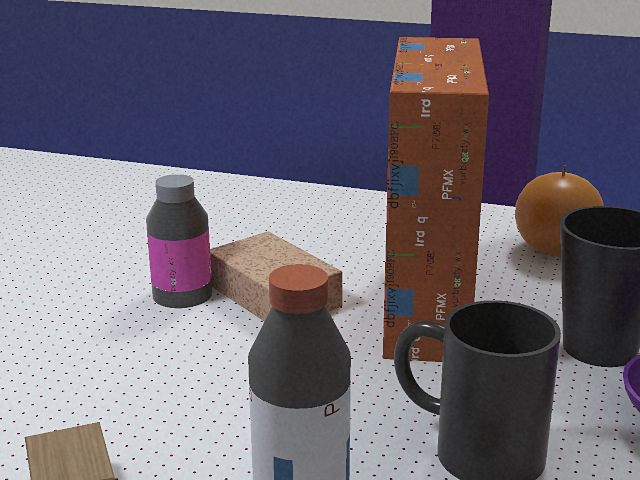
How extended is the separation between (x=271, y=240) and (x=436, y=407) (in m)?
0.264

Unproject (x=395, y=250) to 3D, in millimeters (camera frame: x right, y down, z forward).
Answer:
(52, 7, 661)

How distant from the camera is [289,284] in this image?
475 millimetres

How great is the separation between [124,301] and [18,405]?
156 millimetres

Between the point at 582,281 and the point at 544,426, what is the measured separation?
14.1 centimetres

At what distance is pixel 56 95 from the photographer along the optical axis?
12.114 feet

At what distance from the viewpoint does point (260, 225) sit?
0.925m

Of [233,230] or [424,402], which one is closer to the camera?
[424,402]

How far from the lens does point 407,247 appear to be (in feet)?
2.163

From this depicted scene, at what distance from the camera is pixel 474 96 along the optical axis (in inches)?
24.05

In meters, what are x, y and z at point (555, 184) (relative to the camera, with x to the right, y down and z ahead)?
(0.205, -0.048, 0.830)

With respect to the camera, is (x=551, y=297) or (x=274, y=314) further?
(x=551, y=297)

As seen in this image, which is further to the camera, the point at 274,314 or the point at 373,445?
the point at 373,445

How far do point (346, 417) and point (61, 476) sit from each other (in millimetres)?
164

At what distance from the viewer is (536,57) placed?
1.902 meters

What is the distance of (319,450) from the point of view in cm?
49.6

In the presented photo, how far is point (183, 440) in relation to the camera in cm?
60.9
